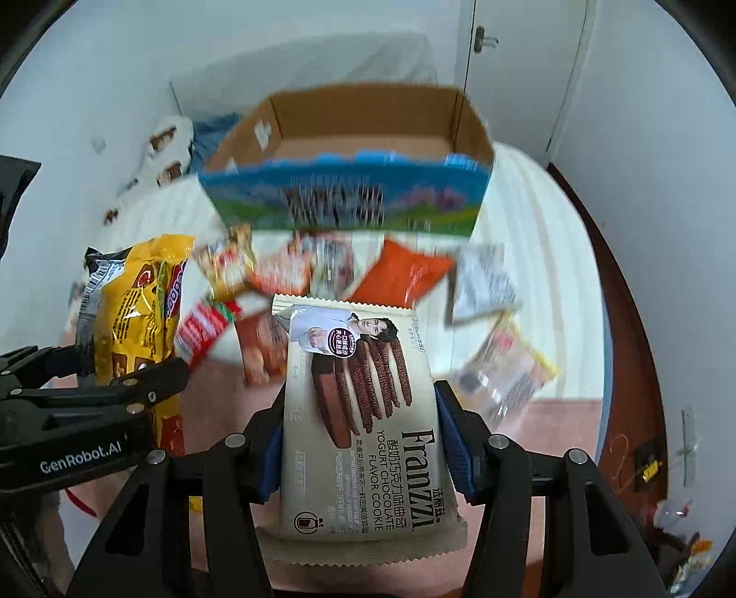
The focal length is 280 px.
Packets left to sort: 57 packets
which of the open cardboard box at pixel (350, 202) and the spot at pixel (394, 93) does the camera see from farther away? The spot at pixel (394, 93) is the more distant one.
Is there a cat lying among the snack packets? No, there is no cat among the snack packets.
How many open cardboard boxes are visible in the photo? One open box
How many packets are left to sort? 57 packets
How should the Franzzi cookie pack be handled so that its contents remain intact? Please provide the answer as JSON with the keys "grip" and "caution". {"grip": "Hold the pack gently by its sides.", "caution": "Avoid squeezing or dropping it, as the cookies inside may break."}
